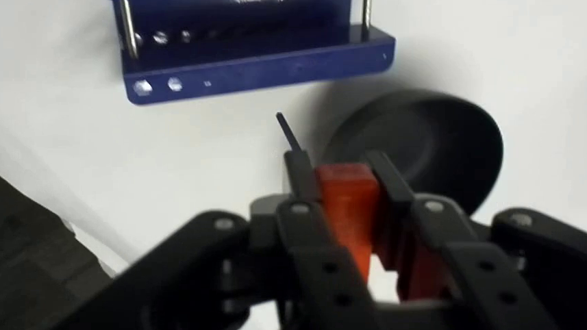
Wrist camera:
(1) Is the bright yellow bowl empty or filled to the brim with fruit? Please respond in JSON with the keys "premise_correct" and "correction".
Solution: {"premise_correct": false, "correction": "The bowl is black or very dark in colour, not bright yellow, and no fruit is visible in it."}
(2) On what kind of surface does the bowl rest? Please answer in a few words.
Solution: A plain white surface
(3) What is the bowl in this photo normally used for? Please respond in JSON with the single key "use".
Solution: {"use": "holding food or other small items"}
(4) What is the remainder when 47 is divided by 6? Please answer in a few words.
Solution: The remainder is five
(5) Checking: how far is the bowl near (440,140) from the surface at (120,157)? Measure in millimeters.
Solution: Close to 286 mm.
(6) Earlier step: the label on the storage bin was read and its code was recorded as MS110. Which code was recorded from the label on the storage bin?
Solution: The code recorded from the storage bin label was MS110.
